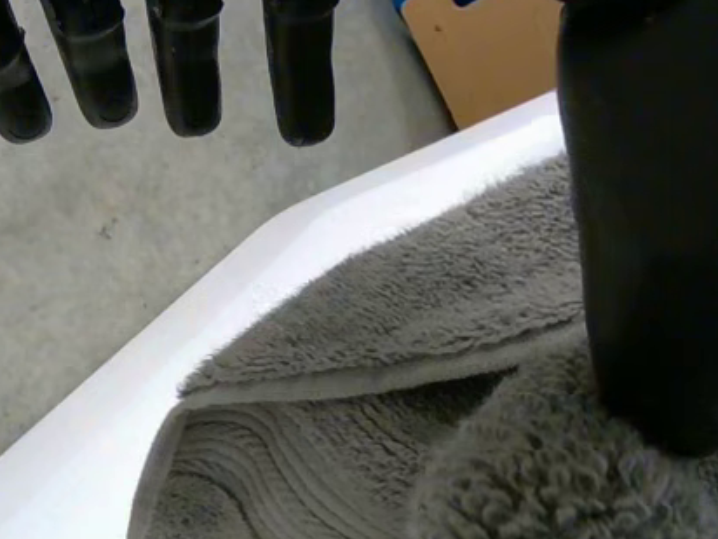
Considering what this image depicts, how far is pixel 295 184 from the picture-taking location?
3.190 ft

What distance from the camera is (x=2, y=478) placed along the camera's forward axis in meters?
0.50

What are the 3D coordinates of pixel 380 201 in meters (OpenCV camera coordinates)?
(0.018, -0.059, 0.607)

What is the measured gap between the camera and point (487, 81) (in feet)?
4.11

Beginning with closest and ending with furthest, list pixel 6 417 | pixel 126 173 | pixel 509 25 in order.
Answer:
pixel 6 417
pixel 126 173
pixel 509 25

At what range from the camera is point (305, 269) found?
539 millimetres

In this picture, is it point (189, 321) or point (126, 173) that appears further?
point (126, 173)

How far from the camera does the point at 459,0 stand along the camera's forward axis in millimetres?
1255

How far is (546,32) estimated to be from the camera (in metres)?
1.16

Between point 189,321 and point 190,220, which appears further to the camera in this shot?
point 190,220

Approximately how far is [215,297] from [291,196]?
1.105ft

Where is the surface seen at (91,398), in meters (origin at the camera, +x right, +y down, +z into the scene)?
(-0.232, 0.112, 0.573)

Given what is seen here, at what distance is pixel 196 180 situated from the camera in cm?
83.1

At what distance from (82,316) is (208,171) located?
0.27 m

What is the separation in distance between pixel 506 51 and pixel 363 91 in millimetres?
258

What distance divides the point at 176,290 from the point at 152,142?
17.8 cm

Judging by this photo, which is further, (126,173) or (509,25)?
(509,25)

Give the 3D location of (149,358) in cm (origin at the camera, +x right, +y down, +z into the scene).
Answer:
(-18.4, 7.8, 58.4)

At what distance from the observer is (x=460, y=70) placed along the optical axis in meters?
1.27

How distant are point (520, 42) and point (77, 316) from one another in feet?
2.87

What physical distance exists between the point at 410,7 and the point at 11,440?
102.2 cm

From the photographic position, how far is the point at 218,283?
70.3 centimetres

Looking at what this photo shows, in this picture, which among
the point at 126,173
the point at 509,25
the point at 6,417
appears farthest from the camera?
the point at 509,25
